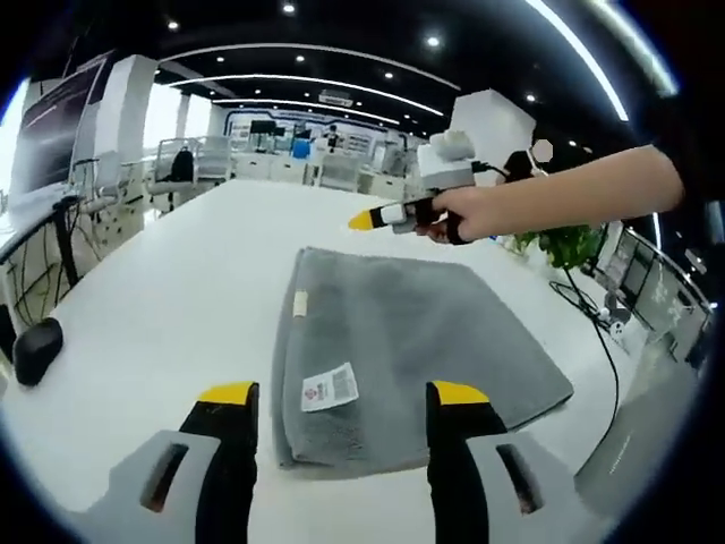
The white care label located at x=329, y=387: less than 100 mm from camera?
no
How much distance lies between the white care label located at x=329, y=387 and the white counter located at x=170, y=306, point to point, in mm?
199 mm
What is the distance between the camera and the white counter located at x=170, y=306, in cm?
21.3 cm
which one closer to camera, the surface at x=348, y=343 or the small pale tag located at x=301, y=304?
the surface at x=348, y=343
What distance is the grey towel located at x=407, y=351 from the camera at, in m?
0.240 m
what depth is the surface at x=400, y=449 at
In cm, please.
14.2 cm
